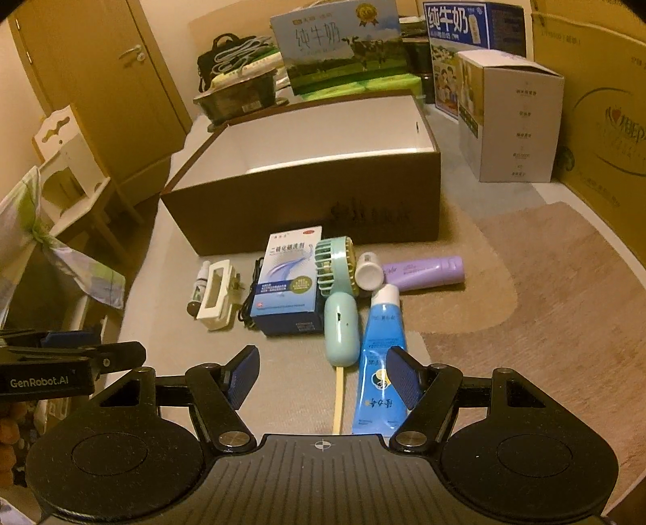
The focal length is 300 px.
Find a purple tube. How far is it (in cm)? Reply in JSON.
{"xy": [420, 274], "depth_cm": 29.3}
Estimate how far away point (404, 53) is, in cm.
52.4
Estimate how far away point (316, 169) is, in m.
0.292
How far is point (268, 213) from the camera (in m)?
0.347
